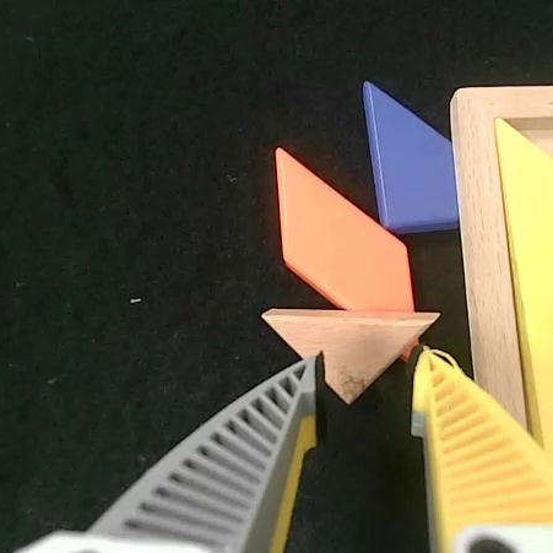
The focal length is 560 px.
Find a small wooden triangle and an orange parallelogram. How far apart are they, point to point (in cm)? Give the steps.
Small wooden triangle: at (351, 337), depth ≈ 14.6 cm
Orange parallelogram: at (342, 245), depth ≈ 15.8 cm
Offset across the image ≈ 2.5 cm
Depth offset = 15.8 - 14.6 = 1.2 cm
Total distance = √(offset across the image² + depth offset²) = √(2.5² + 1.2²) = 2.8 cm
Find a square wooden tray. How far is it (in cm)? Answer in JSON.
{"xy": [476, 245], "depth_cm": 15.7}
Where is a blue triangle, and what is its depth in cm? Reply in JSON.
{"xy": [408, 166], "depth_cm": 16.5}
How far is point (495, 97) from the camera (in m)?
0.167
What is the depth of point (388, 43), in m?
0.181
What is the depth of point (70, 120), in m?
0.175
